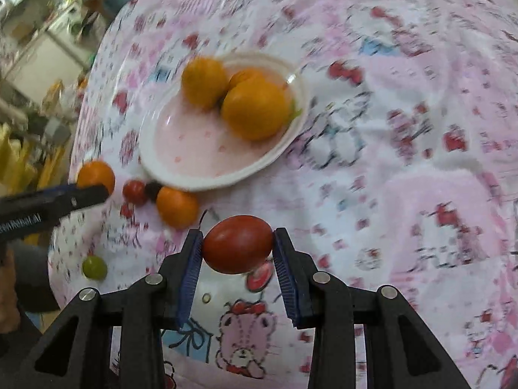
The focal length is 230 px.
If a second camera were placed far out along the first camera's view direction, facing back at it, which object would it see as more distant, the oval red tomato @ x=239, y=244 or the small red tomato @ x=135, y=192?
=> the oval red tomato
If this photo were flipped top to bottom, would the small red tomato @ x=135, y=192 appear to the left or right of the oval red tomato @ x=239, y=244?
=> left
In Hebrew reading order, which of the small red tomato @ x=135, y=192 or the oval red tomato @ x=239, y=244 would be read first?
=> the oval red tomato
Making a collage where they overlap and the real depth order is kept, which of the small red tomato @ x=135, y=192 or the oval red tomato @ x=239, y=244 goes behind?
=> the small red tomato
